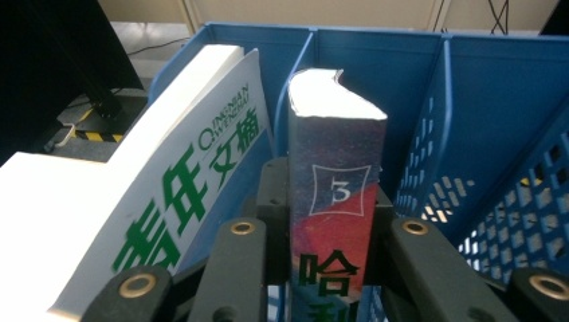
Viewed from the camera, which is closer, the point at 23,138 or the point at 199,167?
the point at 199,167

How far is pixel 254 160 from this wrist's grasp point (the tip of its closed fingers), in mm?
149

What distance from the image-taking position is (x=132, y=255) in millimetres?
147

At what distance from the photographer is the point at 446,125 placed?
13.6 cm

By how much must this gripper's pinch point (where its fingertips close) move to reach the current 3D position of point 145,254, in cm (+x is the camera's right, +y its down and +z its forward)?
(-8.3, 4.4, 4.4)

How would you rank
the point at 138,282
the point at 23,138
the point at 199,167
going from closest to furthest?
the point at 138,282
the point at 199,167
the point at 23,138

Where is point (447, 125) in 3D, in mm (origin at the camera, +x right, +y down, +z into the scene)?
(77, -17, 136)

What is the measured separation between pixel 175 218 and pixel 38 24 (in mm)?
1448

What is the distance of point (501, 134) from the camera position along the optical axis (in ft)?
0.71

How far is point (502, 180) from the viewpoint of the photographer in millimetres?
246

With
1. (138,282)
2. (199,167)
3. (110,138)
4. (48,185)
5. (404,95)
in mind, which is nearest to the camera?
(138,282)

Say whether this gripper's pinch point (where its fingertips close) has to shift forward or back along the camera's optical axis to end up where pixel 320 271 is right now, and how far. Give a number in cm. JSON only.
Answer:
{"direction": "back", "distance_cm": 4.3}

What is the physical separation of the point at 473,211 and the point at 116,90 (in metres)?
1.84

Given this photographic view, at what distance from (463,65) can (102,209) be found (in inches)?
8.71

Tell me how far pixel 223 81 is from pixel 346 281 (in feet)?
0.51

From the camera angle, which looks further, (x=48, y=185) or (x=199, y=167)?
(x=48, y=185)

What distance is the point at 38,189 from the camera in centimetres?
49.3

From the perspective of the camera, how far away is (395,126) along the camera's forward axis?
0.779ft

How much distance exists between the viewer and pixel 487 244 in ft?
0.83

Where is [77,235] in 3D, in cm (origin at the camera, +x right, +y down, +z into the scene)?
(-9.0, 3.2, 12.6)

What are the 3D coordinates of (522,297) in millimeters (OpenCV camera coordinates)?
(46, 26, 55)

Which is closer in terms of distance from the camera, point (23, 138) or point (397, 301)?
point (397, 301)

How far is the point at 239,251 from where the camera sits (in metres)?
0.06

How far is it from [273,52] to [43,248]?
45.2cm

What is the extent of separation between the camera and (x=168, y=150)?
0.16 meters

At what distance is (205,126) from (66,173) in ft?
1.53

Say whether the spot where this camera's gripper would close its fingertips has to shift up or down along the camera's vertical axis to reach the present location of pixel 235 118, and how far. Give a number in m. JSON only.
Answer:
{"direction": "up", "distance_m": 0.038}
